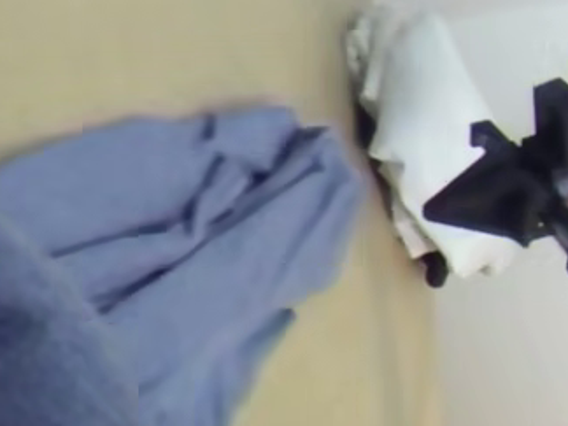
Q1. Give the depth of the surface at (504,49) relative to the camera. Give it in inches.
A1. 61.1

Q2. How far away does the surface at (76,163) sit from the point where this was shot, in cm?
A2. 28.4

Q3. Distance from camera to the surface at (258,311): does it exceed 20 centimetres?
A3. yes

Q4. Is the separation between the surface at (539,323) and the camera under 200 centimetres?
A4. yes

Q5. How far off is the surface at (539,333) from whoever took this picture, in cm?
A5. 133.7

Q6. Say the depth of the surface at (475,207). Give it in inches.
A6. 16.7

